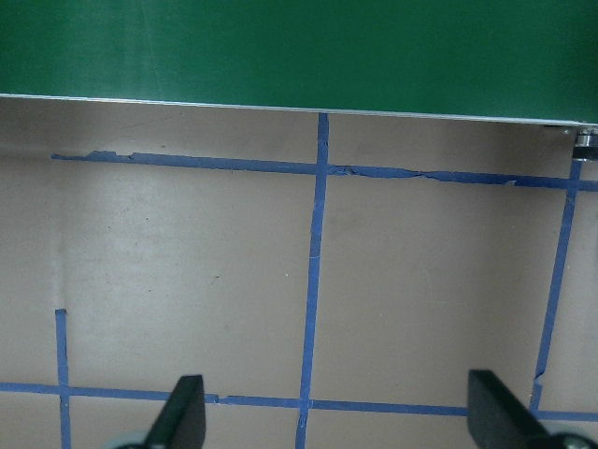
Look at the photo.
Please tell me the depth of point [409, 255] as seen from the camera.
16.6 in
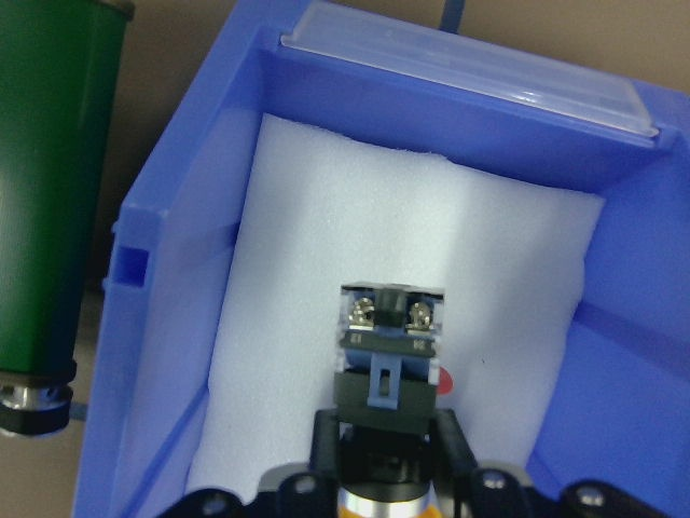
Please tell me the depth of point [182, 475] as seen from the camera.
9.5 in
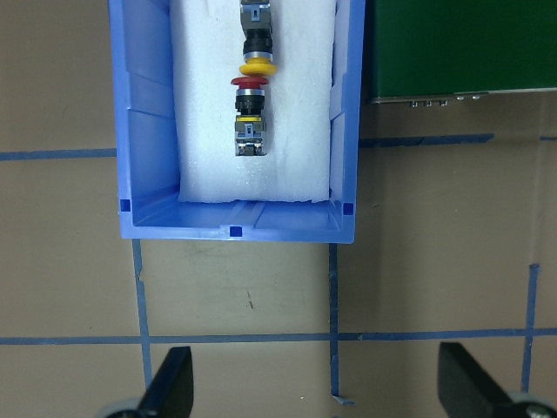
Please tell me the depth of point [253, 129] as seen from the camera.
15.8 in
